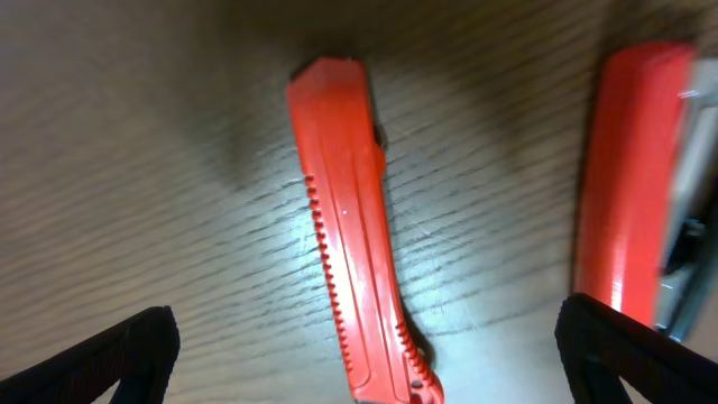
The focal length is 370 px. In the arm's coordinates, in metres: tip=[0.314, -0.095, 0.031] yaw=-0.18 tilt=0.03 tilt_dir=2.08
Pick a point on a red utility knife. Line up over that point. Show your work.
Red utility knife: pixel (353, 235)
Where the gripper would land: (357, 269)
Offset right in the picture ≈ -0.001 m
Offset up in the picture ≈ 0.013 m
Picture right, in the arm's axes = (cos(yaw), sin(yaw)) = (cos(-0.18), sin(-0.18)) = (0.984, -0.179)
Picture up, in the arm's axes = (-sin(yaw), cos(yaw)) = (0.179, 0.984)
Move = offset right · picture right + offset up · picture up = -0.001 · (0.984, -0.179) + 0.013 · (0.179, 0.984) = (0.001, 0.013) m
Goal = tip + move = (0.314, -0.095) + (0.001, 0.013) = (0.315, -0.082) m
Length of the move = √(0.001² + 0.013²) = 0.013 m
Lined up before moving (within 0.02 m)? 0.013 < 0.02, so yes
